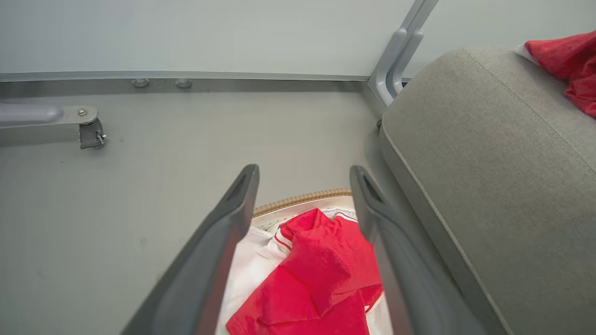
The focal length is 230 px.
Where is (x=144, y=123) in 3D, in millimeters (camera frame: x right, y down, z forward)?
(-350, -82, 511)

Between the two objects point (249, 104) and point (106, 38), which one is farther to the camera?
point (249, 104)

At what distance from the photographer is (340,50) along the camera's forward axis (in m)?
0.61

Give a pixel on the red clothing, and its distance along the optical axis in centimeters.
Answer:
[321, 279], 30.7 centimeters

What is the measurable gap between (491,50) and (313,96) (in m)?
0.44

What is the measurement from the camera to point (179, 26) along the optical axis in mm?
445

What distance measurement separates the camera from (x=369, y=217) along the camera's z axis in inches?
3.21

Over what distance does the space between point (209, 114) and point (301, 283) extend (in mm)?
445

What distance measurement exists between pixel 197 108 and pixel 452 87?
554 mm

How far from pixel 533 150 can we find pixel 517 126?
4.0 cm

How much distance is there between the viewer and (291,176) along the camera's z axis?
52.8 centimetres

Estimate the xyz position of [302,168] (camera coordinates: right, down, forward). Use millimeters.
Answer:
(12, 20, 549)

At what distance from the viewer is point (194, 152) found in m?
0.50

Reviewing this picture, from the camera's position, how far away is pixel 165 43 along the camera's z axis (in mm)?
464

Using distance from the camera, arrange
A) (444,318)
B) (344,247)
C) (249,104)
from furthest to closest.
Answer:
(249,104)
(344,247)
(444,318)

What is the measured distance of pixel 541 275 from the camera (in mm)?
281

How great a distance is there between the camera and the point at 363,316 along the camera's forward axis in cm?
31.2
